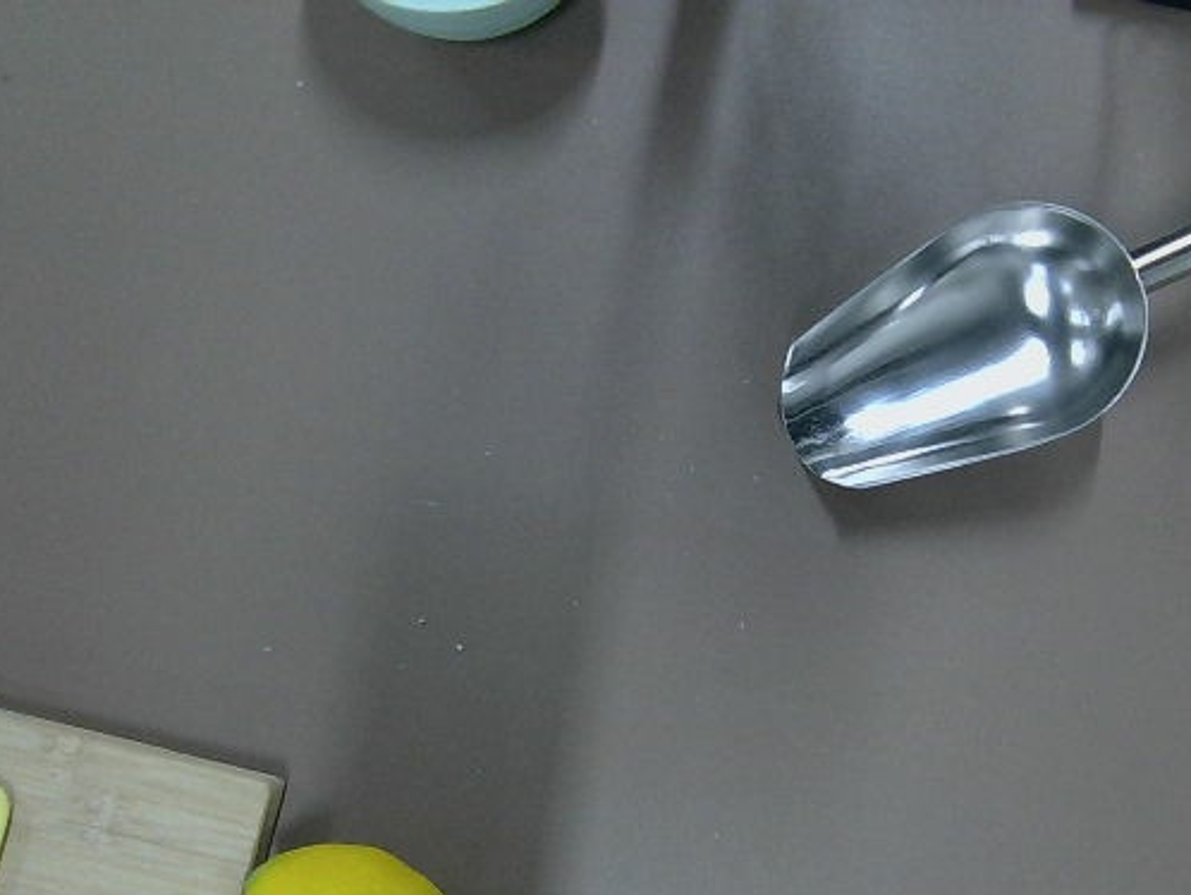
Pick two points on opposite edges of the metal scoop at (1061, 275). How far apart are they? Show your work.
True size: about 8.8 cm
Edges: (1033, 203), (1113, 403)
Apparent size = sqrt((1113 - 1033)^2 + (403 - 203)^2) = 215 px
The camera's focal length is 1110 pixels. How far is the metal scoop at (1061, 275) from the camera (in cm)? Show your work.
Depth = focal length * true size / apparent size = 1110 * 8.8 / 215 = 45.4 cm
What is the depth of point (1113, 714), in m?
0.460
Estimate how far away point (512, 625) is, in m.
0.462
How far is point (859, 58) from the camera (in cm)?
49.4
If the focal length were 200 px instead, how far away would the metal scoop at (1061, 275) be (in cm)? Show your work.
Depth = focal length * true size / apparent size = 200 * 8.8 / 215 = 8.2 cm
